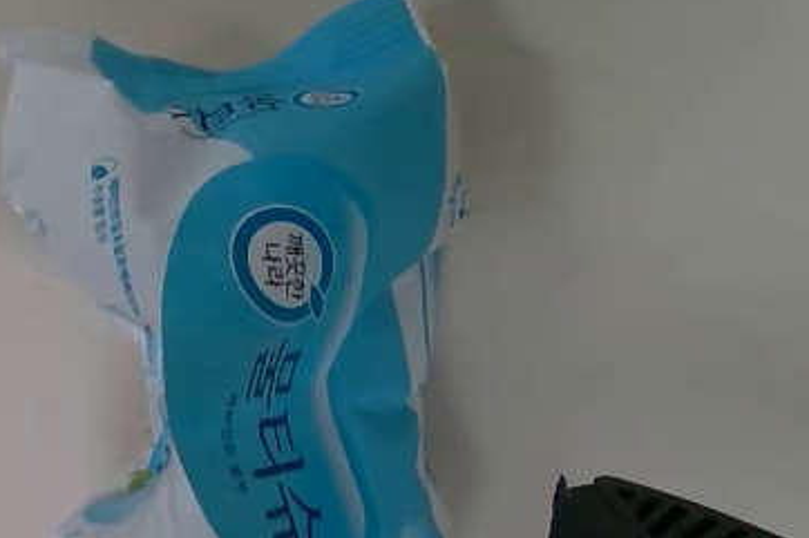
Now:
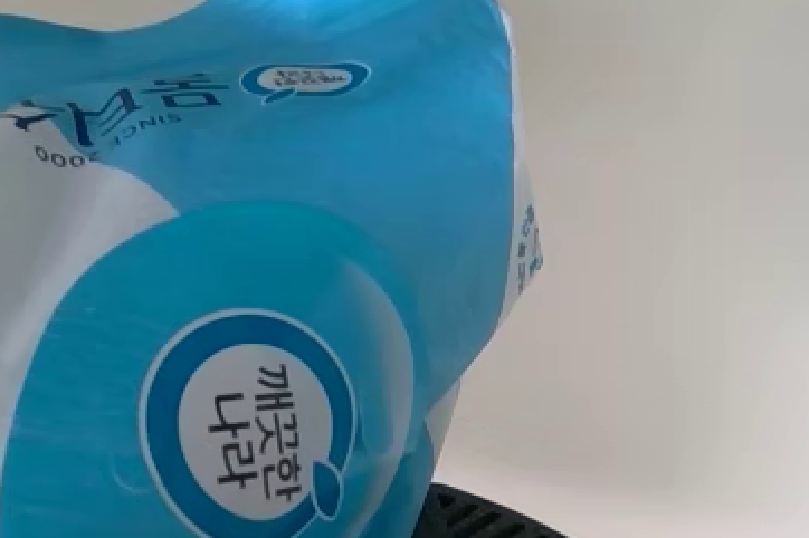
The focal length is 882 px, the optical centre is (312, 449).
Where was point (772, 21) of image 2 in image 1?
out of view
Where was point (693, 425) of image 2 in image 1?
out of view
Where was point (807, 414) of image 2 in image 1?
out of view
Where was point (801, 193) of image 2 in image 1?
out of view
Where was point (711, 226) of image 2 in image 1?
out of view
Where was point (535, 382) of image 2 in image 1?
out of view
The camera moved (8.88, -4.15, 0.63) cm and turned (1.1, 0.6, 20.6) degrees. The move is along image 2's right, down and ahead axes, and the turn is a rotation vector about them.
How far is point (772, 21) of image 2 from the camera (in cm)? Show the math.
Same point in image 1: out of view, so can't triangulate
Depth ≈ 19.9 cm
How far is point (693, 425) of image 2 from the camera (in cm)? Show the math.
Same point in image 1: out of view, so can't triangulate
Depth ≈ 21.0 cm
